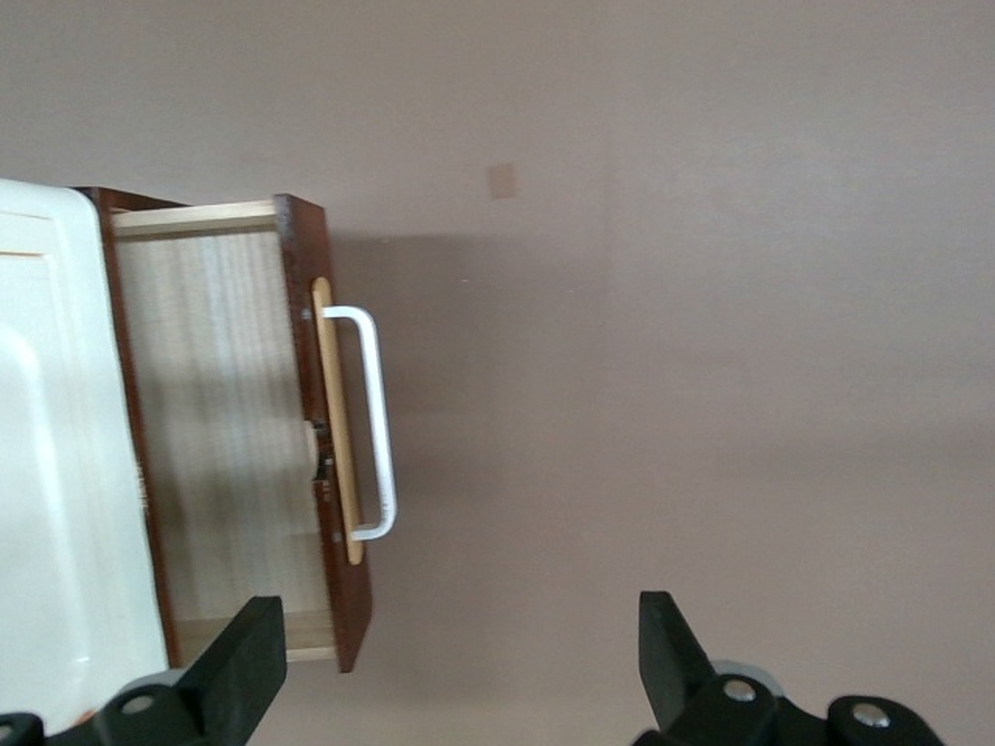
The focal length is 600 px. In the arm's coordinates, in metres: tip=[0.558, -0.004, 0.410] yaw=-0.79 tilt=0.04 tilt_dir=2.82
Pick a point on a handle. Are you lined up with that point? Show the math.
Handle: pixel (364, 532)
Going straight down, the gripper lands at: (503, 357)
Error right in the picture ≈ -0.098 m
Error up in the picture ≈ -0.106 m
Picture right, in the arm's axes = (cos(yaw), sin(yaw)) = (cos(-0.79), sin(-0.79)) = (0.704, -0.710)
Picture up, in the arm's axes = (-sin(yaw), cos(yaw)) = (0.710, 0.704)
Move = error right × picture right + error up × picture up = -0.098 × (0.704, -0.710) + (-0.106) × (0.710, 0.704) = (-0.144, -0.005) m
Target = tip + move = (0.558, -0.004) + (-0.144, -0.005) = (0.414, -0.009) m
Distance to move = √((-0.144)² + (-0.005)²) = 0.144 m
Lined up (within 0.02 m)? 0.144 ≥ 0.02, so no
